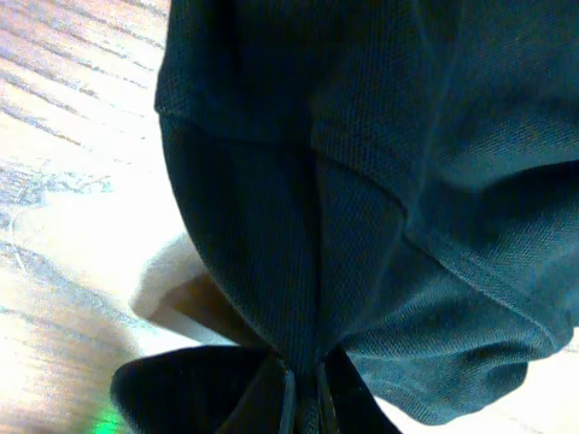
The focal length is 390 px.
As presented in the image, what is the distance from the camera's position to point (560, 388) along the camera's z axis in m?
0.18

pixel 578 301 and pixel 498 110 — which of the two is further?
pixel 578 301

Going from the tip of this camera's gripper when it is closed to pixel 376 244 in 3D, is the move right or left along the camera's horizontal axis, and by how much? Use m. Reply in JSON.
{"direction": "right", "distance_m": 0.024}

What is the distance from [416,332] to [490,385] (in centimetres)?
6.1

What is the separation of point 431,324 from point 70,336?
0.14 metres

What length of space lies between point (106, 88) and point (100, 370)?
4.74 inches

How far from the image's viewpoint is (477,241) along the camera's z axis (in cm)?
13.8

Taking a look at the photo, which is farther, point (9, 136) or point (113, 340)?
point (113, 340)

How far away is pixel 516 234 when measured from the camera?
135 mm

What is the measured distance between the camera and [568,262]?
0.471 ft

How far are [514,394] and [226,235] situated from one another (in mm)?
163

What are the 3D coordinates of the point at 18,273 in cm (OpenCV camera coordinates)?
(-10.0, 2.1, 14.9)

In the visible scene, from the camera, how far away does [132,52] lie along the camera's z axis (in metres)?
0.12

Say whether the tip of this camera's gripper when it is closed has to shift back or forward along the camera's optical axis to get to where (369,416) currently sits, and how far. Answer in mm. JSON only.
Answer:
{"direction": "back", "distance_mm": 36}

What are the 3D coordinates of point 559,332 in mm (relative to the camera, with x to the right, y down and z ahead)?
(110, 47, 153)

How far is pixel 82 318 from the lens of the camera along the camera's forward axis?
15.9 centimetres

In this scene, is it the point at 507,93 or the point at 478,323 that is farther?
the point at 478,323

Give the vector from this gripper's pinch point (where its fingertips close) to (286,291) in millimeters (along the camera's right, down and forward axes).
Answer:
(-4, -13, 15)

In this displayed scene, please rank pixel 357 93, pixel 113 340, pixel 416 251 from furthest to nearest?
1. pixel 113 340
2. pixel 416 251
3. pixel 357 93

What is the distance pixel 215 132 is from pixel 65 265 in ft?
0.26

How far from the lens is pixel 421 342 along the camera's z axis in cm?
14.2

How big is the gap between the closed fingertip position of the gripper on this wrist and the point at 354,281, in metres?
0.03

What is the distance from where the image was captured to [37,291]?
0.15 meters

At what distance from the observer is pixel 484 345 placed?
0.500 feet

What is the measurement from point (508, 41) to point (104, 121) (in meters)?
0.12

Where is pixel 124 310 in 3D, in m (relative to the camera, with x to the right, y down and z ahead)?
(-0.065, 0.037, 0.157)

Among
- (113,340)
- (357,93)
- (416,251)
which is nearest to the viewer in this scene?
(357,93)
